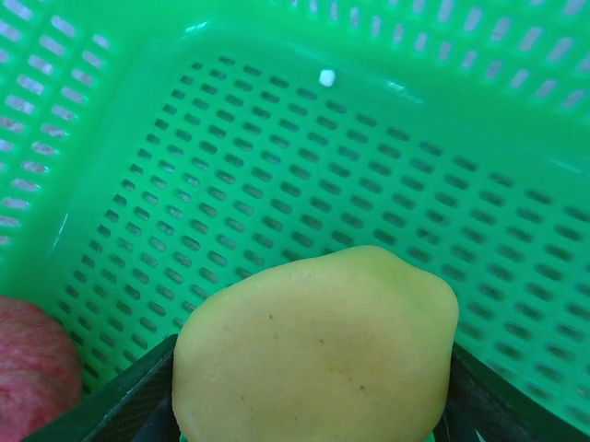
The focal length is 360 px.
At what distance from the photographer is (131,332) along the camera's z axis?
129 millimetres

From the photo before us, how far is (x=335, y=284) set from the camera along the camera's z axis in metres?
0.07

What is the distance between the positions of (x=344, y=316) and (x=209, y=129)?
89mm

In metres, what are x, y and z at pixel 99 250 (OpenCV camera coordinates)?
(-0.075, 0.011, 0.135)

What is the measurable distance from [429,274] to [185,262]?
0.268 ft

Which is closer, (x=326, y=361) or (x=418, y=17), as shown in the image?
(x=326, y=361)

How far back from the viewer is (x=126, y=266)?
132mm

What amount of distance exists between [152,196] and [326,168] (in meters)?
0.07

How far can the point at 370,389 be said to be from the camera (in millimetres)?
68

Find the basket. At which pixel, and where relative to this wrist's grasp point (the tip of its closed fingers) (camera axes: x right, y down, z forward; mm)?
(304, 138), offset (0, -63, 28)

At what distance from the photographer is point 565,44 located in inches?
3.31

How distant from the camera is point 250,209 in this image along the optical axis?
0.13m

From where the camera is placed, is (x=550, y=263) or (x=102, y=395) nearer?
(x=102, y=395)

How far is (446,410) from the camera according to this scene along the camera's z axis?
8.1 cm

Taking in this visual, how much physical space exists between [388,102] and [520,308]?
0.07 metres

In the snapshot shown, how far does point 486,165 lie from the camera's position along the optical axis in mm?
111

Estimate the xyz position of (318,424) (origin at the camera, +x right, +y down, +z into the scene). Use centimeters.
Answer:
(0.4, 3.8, 6.8)
